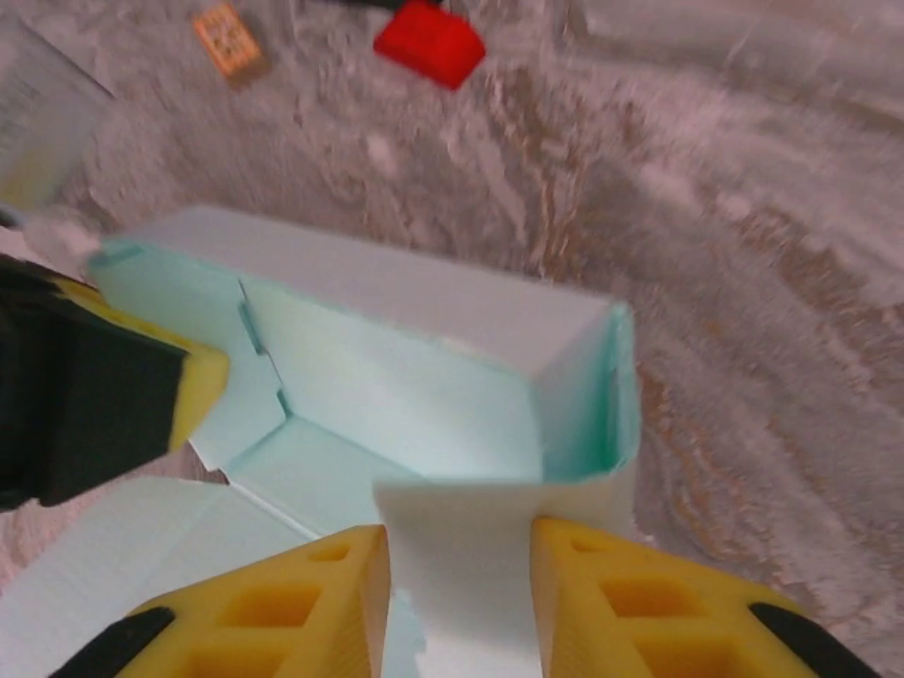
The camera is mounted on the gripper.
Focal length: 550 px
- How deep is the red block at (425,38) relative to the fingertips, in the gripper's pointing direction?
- Approximately 28.7 cm.
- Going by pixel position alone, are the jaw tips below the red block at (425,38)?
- Yes.
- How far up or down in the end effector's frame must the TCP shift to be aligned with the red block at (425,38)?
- Move 9.4 cm up.
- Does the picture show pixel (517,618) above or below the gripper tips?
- In the picture, pixel (517,618) is below the gripper tips.
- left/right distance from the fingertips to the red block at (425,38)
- Approximately 1.6 cm to the left.
